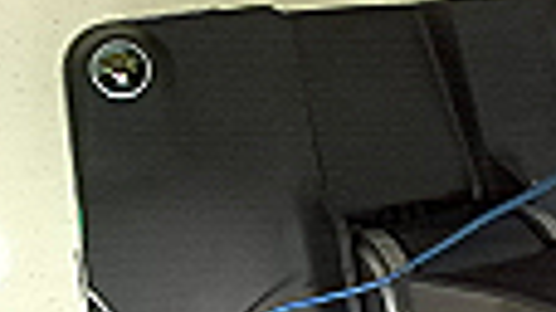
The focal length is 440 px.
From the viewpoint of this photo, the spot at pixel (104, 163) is 16 inches away.
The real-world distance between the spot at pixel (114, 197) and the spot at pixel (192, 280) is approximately 4 inches.
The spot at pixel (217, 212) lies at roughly 16 inches from the camera.
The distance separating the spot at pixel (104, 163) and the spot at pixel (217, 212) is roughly 4 inches.
